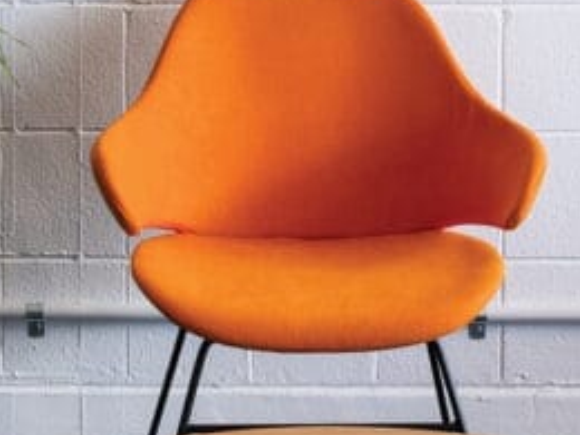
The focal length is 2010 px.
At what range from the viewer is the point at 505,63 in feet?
12.2

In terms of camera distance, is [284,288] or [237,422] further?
[237,422]

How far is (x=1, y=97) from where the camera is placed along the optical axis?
145 inches

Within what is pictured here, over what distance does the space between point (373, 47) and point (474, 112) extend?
0.21 metres

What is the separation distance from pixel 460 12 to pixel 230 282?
885 millimetres

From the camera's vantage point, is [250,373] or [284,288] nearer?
[284,288]

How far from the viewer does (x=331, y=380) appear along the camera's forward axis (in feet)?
12.4

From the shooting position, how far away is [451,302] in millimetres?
3021

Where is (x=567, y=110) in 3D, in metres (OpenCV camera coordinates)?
(0.51, -0.20, 3.74)

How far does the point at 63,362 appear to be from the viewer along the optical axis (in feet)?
12.3

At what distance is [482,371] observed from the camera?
3814mm

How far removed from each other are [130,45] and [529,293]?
878mm

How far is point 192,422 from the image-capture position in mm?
3782

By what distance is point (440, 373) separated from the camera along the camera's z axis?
3.21 meters

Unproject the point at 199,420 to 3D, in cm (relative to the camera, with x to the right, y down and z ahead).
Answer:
(-17, 38, 380)

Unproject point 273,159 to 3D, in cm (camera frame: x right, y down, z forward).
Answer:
(-3, -10, 342)

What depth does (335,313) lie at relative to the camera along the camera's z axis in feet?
9.79

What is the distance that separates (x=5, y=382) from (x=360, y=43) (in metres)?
0.95

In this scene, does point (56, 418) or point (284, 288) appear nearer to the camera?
point (284, 288)

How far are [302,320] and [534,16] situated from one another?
3.28 feet

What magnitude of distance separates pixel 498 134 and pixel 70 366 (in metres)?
0.97
